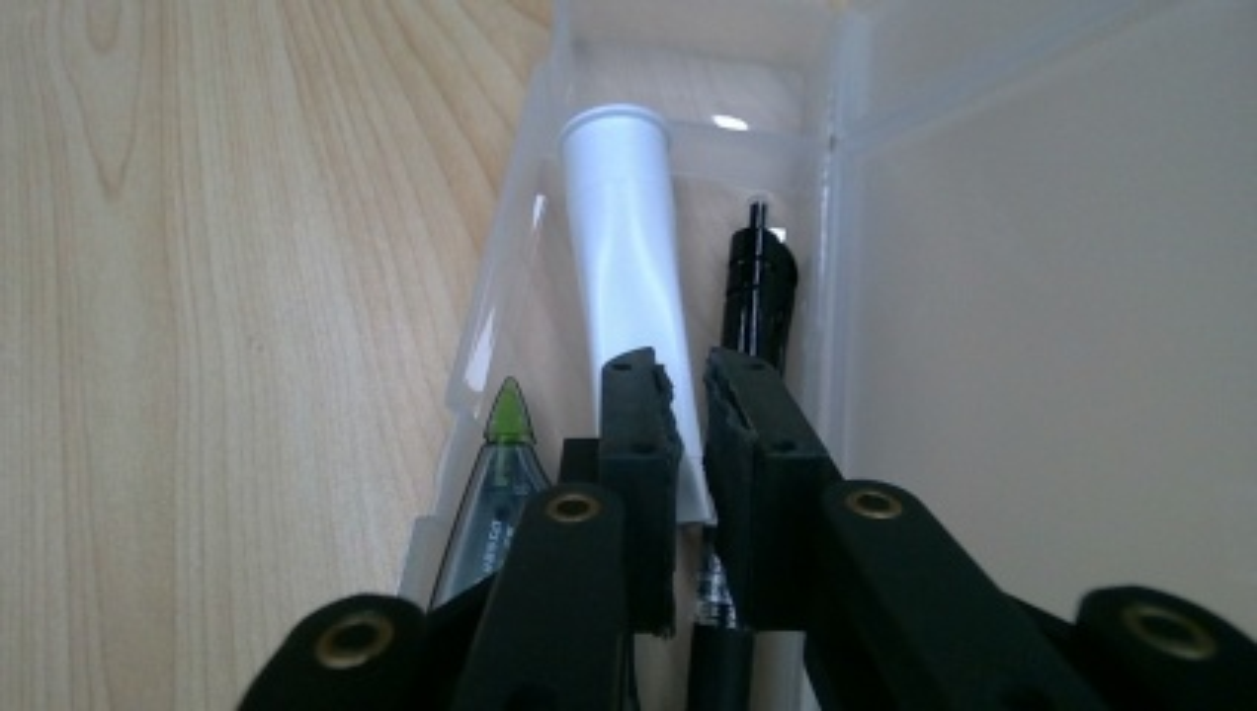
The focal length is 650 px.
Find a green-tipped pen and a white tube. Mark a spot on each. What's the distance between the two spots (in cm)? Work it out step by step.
Green-tipped pen: pixel (505, 445), depth ≈ 12.1 cm
White tube: pixel (629, 253), depth ≈ 11.9 cm
Difference across the image ≈ 4.3 cm
Depth difference = 12.1 - 11.9 = 0.2 cm
Straight-line distance = sqrt(difference across the image^2 + depth difference^2) = sqrt(4.3^2 + 0.2^2) = 4.3 cm
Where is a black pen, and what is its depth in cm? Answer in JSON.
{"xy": [760, 291], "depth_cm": 14.3}
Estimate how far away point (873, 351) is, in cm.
15.0
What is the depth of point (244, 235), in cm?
15.9
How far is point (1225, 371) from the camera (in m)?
0.149
